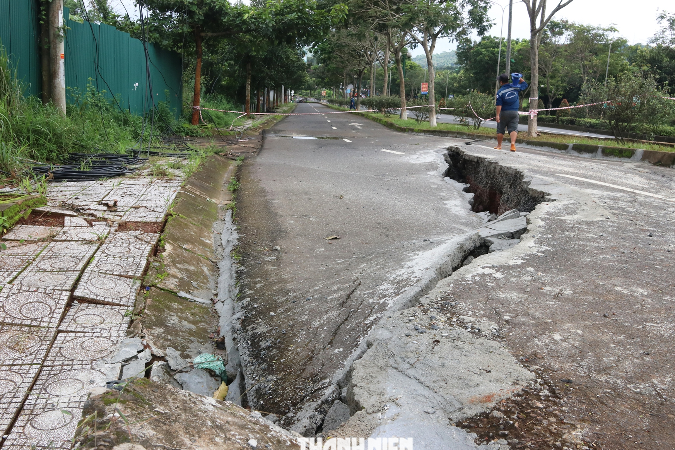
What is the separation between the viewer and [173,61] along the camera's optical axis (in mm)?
14847

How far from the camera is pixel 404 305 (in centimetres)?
262

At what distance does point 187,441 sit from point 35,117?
5.94m

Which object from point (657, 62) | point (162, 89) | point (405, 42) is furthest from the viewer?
point (657, 62)

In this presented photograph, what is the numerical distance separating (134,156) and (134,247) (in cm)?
391

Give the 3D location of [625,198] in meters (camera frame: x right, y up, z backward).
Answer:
(2.91, 0.27, -5.16)

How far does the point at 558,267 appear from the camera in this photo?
10.0ft

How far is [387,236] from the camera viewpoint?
472 cm

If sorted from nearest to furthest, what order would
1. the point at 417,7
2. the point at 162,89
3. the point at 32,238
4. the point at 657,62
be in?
the point at 32,238, the point at 162,89, the point at 417,7, the point at 657,62

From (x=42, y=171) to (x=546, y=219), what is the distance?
16.5ft

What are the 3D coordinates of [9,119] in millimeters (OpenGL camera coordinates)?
(-3522, 1137, -5710)

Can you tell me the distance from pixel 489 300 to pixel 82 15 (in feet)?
30.5

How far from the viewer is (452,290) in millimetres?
2689

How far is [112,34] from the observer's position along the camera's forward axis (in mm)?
10272

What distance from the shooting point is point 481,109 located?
699 inches

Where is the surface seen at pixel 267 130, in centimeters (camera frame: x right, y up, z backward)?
(-236, 318, -1768)

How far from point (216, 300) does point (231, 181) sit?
416cm

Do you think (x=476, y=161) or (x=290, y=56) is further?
(x=290, y=56)

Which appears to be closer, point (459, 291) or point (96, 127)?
point (459, 291)

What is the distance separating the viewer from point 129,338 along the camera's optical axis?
260cm

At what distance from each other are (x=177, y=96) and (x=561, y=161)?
35.3 feet

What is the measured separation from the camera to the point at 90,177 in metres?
5.70

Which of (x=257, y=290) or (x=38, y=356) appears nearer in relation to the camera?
(x=38, y=356)
